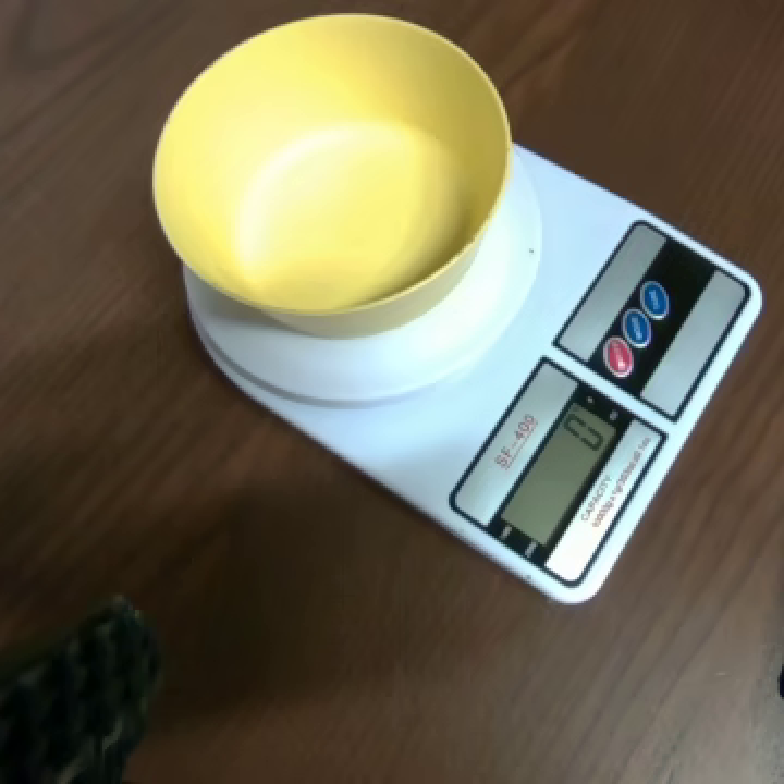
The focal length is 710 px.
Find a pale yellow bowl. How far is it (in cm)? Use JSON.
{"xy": [332, 153], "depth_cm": 28.0}
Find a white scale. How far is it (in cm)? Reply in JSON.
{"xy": [517, 406], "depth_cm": 26.4}
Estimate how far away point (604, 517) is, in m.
0.254
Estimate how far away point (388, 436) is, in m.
0.261
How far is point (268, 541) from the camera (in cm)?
27.2
